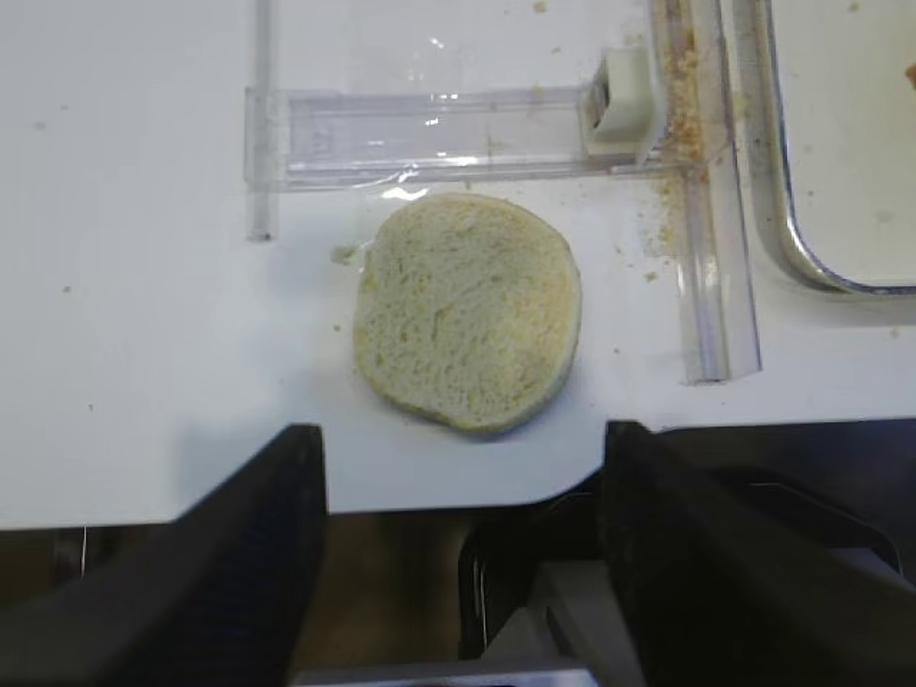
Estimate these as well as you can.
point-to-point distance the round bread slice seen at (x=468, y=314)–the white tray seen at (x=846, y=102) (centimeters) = 17.5
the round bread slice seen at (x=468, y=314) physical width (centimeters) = 8.1
